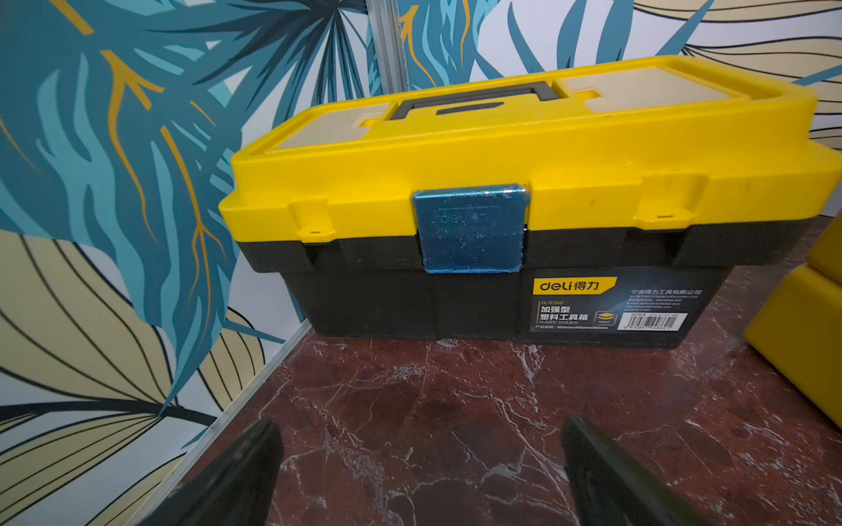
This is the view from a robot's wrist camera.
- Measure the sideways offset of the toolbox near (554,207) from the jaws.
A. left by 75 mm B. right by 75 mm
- B. right by 75 mm
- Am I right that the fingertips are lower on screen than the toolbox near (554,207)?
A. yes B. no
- A. yes
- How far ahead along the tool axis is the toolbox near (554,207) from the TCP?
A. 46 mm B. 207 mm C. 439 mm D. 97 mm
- D. 97 mm
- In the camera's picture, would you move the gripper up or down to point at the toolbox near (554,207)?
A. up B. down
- A. up
